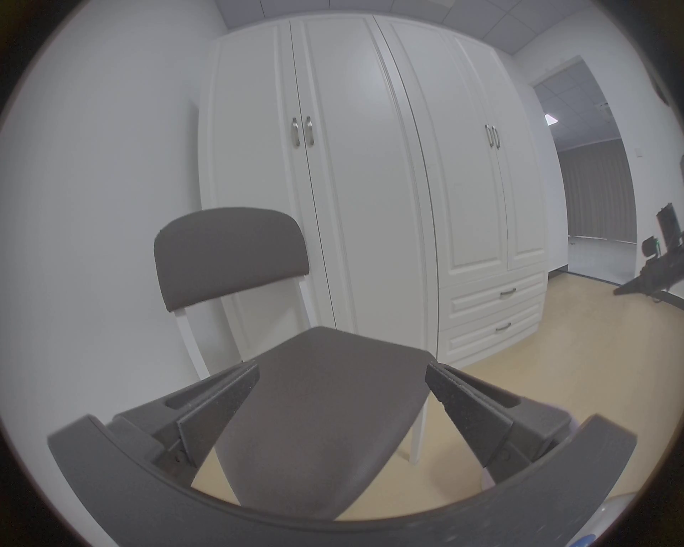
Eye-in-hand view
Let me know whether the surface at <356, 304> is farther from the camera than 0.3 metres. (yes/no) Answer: Yes.
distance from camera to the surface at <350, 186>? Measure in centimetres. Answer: 55.8 centimetres.
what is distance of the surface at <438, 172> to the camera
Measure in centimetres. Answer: 56.5 centimetres.
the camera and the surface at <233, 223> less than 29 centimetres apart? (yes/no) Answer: No.
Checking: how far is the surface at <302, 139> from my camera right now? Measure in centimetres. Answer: 51.4 centimetres.
